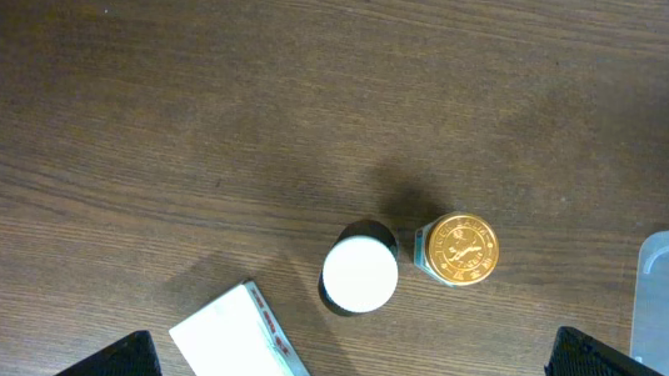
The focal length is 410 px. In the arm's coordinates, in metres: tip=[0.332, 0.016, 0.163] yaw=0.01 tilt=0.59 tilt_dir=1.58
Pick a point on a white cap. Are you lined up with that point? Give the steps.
White cap: pixel (360, 265)
Where the gripper would land: (355, 314)
Error right in the picture ≈ 0.002 m
Error up in the picture ≈ 0.020 m
Picture right, in the arm's axes = (cos(yaw), sin(yaw)) = (cos(0.01), sin(0.01)) = (1.000, 0.010)
Picture up, in the arm's axes = (-sin(yaw), cos(yaw)) = (-0.010, 1.000)
Move = error right * picture right + error up * picture up = 0.002 * (1.000, 0.010) + 0.020 * (-0.010, 1.000) = (0.002, 0.020) m
New position = tip + move = (0.332, 0.016) + (0.002, 0.020) = (0.334, 0.036) m
Distance to move = sqrt(0.002^2 + 0.020^2) = 0.02010 m
Lined up (within 0.02 m)? 0.02010 >= 0.02, so no
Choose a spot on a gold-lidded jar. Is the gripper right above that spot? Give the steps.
Gold-lidded jar: pixel (458, 250)
Where the gripper would land: (355, 314)
Error right in the picture ≈ 0.055 m
Error up in the picture ≈ 0.028 m
Picture right, in the arm's axes = (cos(yaw), sin(yaw)) = (cos(0.01), sin(0.01)) = (1.000, 0.010)
Picture up, in the arm's axes = (-sin(yaw), cos(yaw)) = (-0.010, 1.000)
Move = error right * picture right + error up * picture up = 0.055 * (1.000, 0.010) + 0.028 * (-0.010, 1.000) = (0.055, 0.029) m
New position = tip + move = (0.332, 0.016) + (0.055, 0.029) = (0.387, 0.045) m
Distance to move = sqrt(0.055^2 + 0.029^2) = 0.062 m
Lined up (within 0.02 m)? 0.062 >= 0.02, so no
